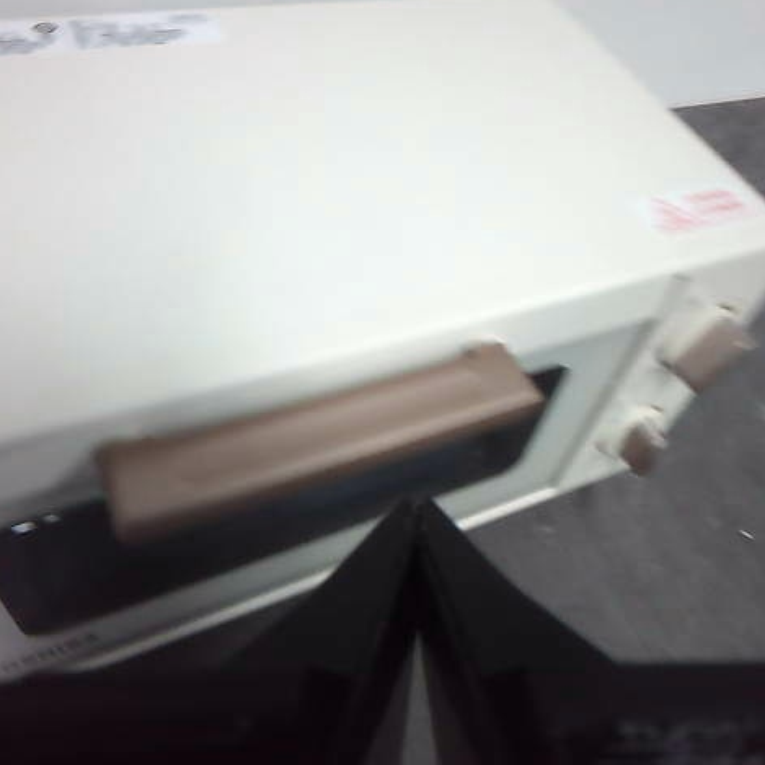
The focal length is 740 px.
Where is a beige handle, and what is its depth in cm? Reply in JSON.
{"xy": [168, 483], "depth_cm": 20.3}
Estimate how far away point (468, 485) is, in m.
0.366
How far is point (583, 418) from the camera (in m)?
0.361
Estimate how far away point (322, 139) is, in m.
0.296
